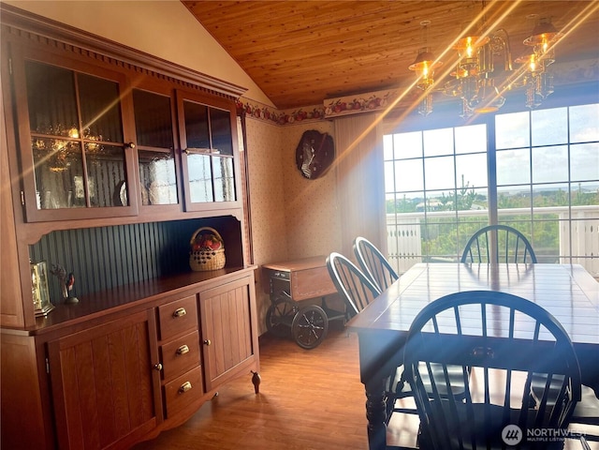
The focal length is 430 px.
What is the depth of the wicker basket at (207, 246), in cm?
274.6
